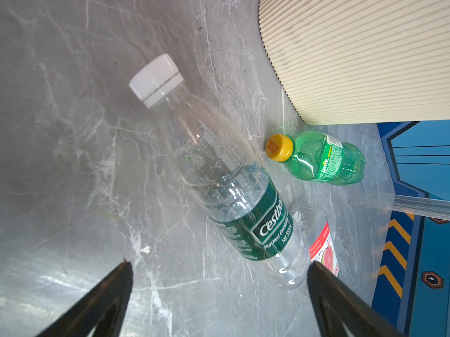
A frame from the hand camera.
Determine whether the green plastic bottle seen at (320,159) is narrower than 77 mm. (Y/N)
Y
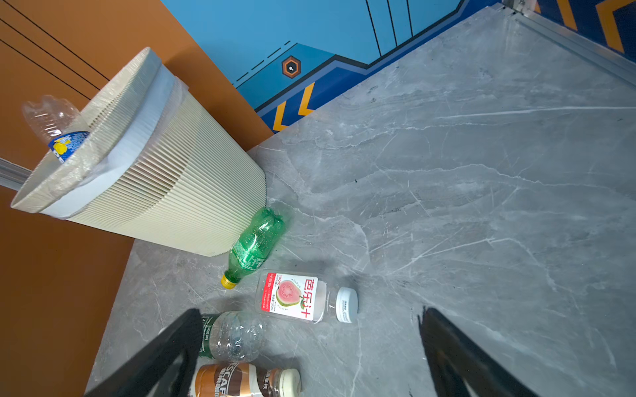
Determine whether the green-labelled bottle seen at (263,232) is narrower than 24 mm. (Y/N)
N
